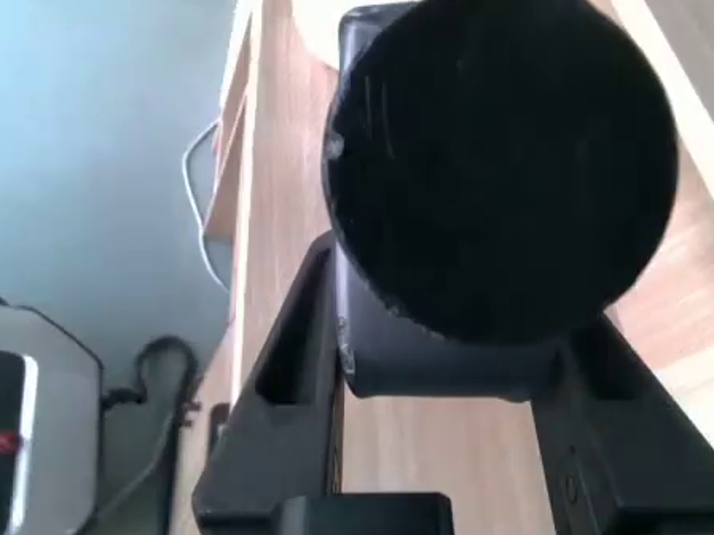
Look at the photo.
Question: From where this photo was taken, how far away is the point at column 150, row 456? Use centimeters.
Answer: Close to 101.9 cm.

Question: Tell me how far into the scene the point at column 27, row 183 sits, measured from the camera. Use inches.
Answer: It's roughly 47.3 in from the lens.

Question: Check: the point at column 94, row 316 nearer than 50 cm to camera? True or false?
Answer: False

